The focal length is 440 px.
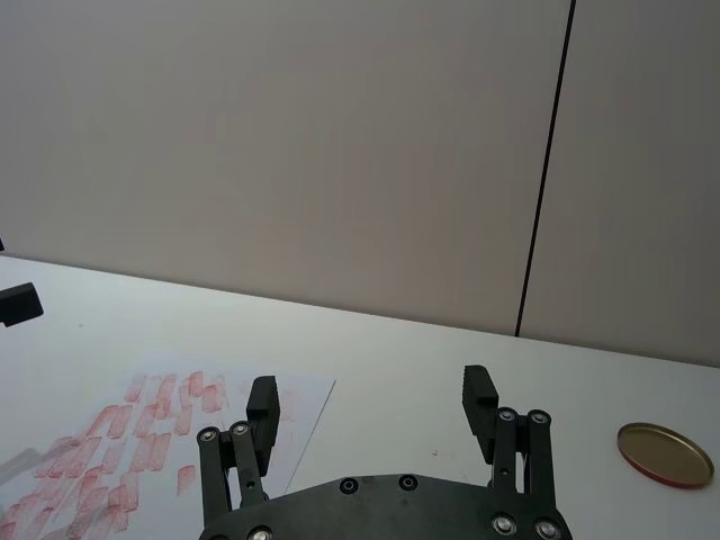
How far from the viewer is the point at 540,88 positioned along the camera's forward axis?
1.415 ft

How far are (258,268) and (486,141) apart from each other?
12.97 inches

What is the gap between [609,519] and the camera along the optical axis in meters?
0.318

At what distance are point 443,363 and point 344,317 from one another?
141 mm

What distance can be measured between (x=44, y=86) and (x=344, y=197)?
1.388 ft

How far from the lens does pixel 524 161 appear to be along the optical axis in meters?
0.461

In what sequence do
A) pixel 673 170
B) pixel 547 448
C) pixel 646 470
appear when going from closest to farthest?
pixel 547 448 → pixel 646 470 → pixel 673 170

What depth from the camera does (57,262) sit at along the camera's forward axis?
68.3cm

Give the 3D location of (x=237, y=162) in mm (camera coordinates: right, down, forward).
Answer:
(-149, -134, 547)

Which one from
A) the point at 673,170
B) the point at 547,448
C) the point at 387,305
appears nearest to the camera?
the point at 547,448

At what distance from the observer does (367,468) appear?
13.99 inches

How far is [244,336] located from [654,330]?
46.3cm

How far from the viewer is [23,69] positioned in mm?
568

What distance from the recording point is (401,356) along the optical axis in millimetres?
488

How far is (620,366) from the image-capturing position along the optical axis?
47.5 cm

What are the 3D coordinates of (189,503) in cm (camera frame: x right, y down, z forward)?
(-12.3, 17.0, 32.0)

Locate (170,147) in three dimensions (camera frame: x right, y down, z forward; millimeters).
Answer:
(-240, -157, 563)

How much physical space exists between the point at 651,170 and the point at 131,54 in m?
0.592

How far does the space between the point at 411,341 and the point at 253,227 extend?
0.249 m

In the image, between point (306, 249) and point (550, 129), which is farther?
point (306, 249)

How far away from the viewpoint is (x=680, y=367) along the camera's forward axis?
475 millimetres

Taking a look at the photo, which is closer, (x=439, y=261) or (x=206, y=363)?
(x=206, y=363)

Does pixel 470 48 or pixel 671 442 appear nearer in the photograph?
pixel 671 442
